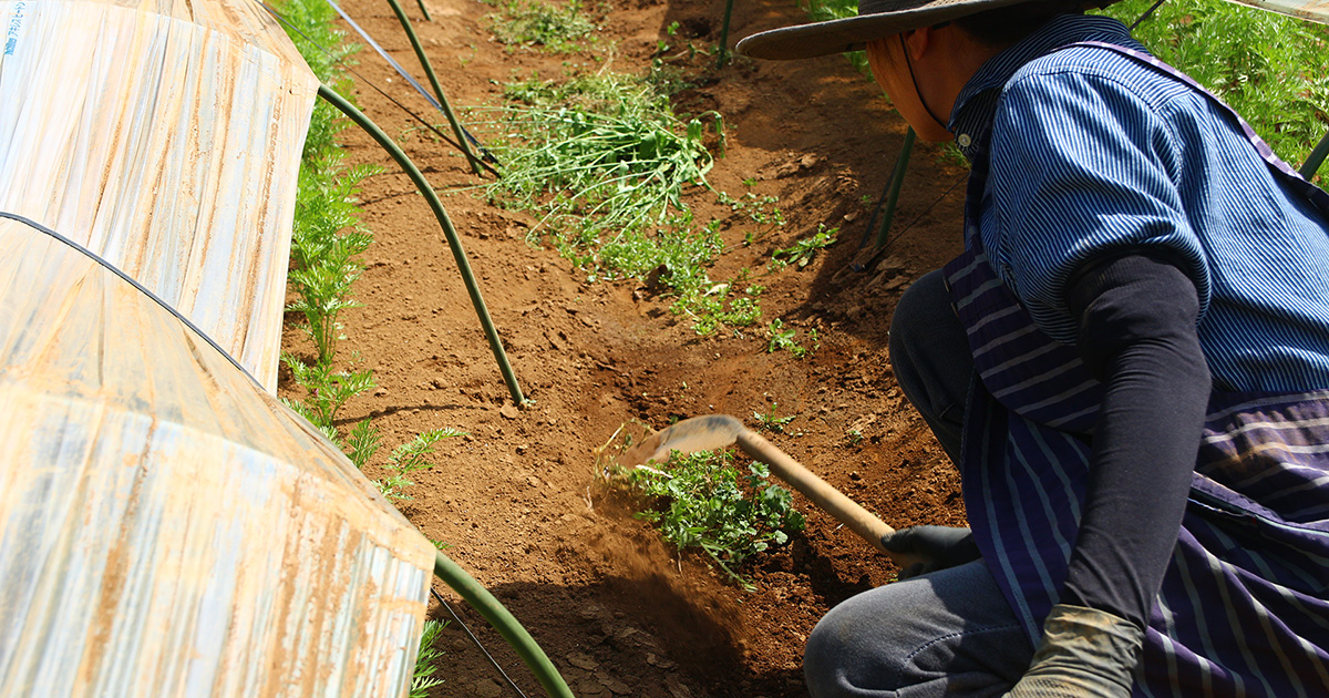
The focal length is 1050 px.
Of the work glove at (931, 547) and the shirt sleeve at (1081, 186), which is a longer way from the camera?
work glove
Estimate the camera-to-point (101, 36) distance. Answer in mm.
1180
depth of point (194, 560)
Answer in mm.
708
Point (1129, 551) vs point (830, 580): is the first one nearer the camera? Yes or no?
Yes
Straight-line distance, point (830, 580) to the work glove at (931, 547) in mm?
308
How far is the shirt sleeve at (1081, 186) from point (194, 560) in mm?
745
